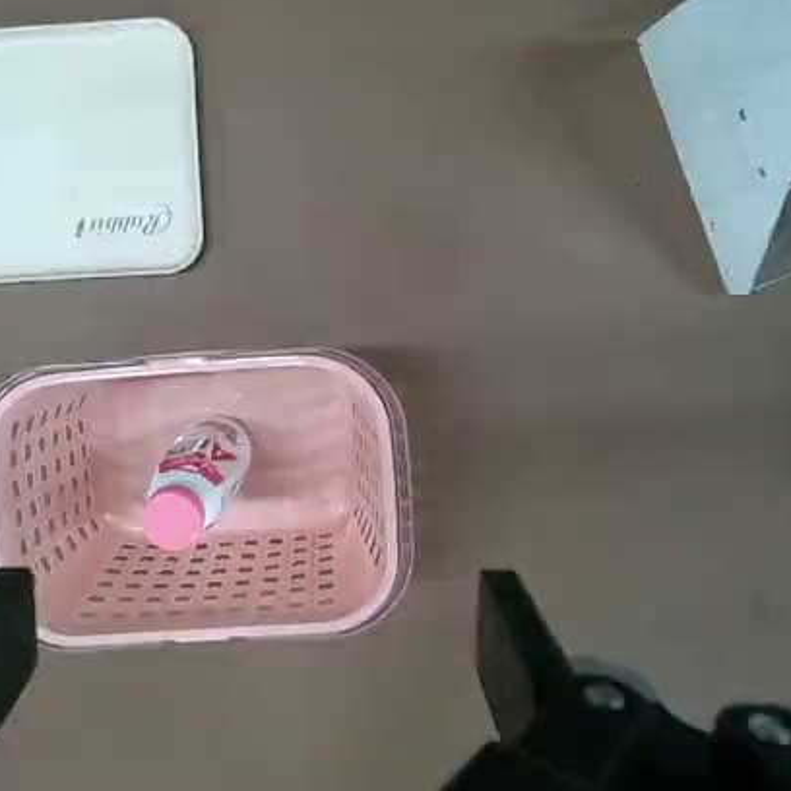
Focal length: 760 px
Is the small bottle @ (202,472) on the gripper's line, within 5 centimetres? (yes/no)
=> no
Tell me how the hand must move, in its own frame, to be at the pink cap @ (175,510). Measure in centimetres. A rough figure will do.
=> 8 to the left; 10 down; 30 forward
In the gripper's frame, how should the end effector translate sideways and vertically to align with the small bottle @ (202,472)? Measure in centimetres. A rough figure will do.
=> 6 to the left; 9 down
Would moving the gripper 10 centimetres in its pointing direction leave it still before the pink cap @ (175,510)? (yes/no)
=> yes
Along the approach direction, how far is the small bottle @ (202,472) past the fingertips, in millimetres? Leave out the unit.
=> 344
